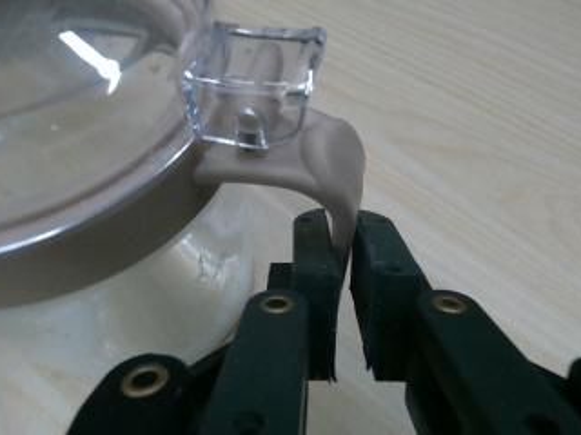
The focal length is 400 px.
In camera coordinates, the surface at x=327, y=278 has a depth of 7.5 centimetres.
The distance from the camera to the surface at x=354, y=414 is 12.7 centimetres.
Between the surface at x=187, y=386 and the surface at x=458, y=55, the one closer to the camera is the surface at x=187, y=386.
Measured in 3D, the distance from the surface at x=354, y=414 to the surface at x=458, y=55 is 20.7 centimetres.
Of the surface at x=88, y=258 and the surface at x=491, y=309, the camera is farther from the surface at x=491, y=309.
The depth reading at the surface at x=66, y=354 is 12.1 centimetres.
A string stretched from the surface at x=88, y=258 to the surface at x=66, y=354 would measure 6.1 centimetres.
